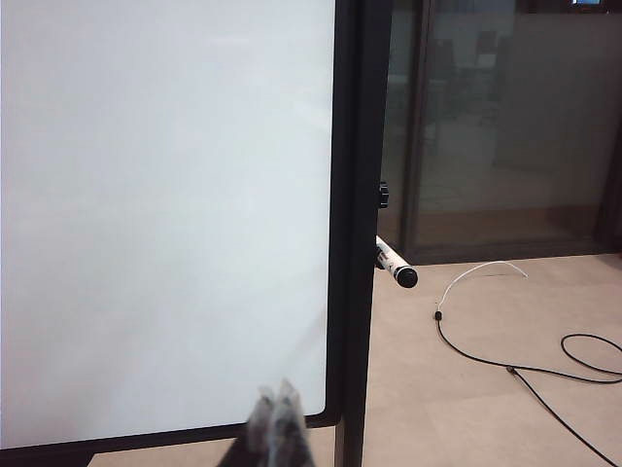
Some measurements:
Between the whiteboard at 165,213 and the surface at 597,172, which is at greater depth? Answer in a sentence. Between the whiteboard at 165,213 and the surface at 597,172, the object deeper in the scene is the surface at 597,172.
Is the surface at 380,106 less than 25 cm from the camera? No
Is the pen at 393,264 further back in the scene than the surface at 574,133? No
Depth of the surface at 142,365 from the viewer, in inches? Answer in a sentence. From where the picture was taken, the surface at 142,365 is about 15.1 in away.
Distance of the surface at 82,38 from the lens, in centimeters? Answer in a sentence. The distance between the lens and the surface at 82,38 is 28.4 cm.
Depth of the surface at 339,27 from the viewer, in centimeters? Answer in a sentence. The surface at 339,27 is at a depth of 30.2 cm.
